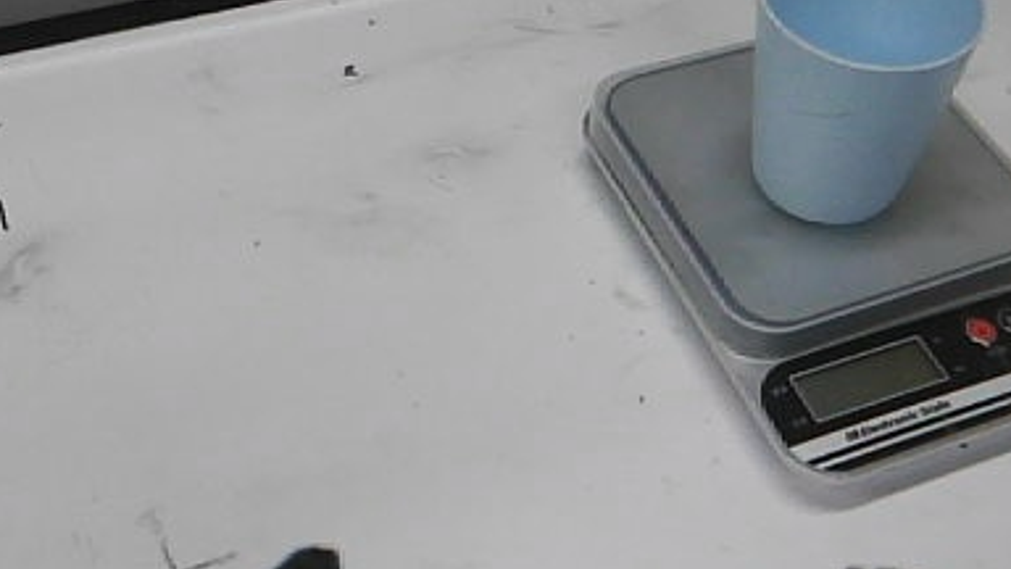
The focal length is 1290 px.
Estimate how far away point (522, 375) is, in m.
0.472
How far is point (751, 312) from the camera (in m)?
0.450
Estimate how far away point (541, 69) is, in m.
0.584
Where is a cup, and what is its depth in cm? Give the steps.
Pixel: (867, 30)
Edge pixels: (756, 32), (937, 116)
Apparent span = √((937 − 756)² + (116 − 32)²) = 200 px
True span ≈ 6.7 cm
Distance = focal length × true span ÷ apparent span = 1290 × 6.7 ÷ 200 = 43.2 cm
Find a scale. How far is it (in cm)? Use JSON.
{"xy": [925, 338], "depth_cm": 46.6}
